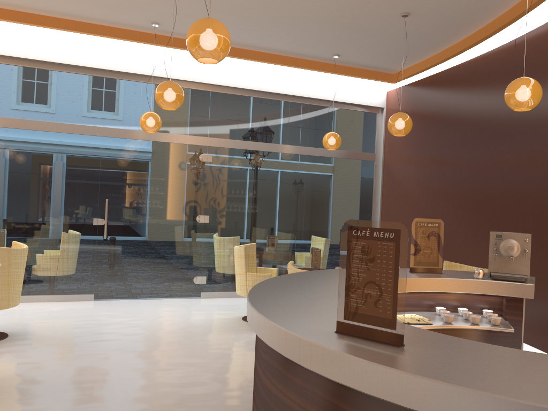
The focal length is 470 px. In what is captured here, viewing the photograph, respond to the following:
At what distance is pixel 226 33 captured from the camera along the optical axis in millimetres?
3094

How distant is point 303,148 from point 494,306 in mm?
5287

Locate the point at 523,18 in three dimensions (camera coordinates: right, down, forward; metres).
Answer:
(2.90, -2.18, 5.52)

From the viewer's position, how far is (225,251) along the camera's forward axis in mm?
7906

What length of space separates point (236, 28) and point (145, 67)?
1.68 m

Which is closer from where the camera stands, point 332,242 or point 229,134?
point 229,134

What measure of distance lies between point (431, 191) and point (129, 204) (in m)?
4.75

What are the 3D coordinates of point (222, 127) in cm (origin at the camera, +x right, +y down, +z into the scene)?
(-85, -129, 786)

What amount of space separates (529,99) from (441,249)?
5.15 feet

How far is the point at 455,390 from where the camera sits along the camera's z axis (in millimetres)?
1244

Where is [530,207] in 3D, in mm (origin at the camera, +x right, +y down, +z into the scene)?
(2995, 28, 5539)

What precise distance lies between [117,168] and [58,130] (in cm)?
99

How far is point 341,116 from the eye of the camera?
28.3ft

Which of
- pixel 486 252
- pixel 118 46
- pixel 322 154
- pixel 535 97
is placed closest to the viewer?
pixel 535 97

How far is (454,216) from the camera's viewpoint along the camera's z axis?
275 inches

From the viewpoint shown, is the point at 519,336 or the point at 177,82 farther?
the point at 177,82

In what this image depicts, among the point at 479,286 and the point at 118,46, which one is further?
the point at 118,46

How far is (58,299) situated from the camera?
701cm

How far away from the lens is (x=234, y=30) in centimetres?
667

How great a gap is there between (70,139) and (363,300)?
646 centimetres

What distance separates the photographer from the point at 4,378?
4.00m

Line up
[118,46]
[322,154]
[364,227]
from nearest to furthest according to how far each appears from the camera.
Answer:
1. [364,227]
2. [118,46]
3. [322,154]

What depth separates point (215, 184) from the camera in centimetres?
784
